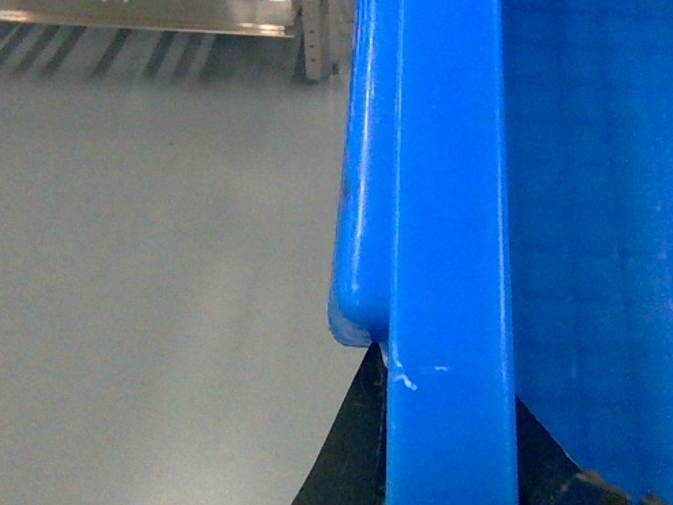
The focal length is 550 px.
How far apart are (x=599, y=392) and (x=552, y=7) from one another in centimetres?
18.1

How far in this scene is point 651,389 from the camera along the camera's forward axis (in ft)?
0.691

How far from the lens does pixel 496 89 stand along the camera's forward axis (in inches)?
2.84

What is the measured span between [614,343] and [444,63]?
184 millimetres

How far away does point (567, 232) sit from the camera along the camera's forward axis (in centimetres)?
22.9

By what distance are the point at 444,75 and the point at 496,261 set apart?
2.6 centimetres

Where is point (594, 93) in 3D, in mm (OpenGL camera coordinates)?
(119, 73, -245)

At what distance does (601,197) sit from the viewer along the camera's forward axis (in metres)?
0.232

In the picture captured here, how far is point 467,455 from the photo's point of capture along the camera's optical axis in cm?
6.3

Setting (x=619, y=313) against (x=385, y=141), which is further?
(x=619, y=313)

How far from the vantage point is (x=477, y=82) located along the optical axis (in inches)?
2.85

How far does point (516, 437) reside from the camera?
6.3 centimetres

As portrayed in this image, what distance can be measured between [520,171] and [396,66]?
0.179 metres

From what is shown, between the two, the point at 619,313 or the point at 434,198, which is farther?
the point at 619,313

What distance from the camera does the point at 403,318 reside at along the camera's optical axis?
0.066 m

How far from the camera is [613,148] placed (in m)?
0.238

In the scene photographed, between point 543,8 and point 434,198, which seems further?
point 543,8

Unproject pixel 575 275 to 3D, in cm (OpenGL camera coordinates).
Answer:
(9.9, -0.9, -22.4)

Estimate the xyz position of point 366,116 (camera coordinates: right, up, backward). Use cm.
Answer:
(0.4, 1.9, -7.5)
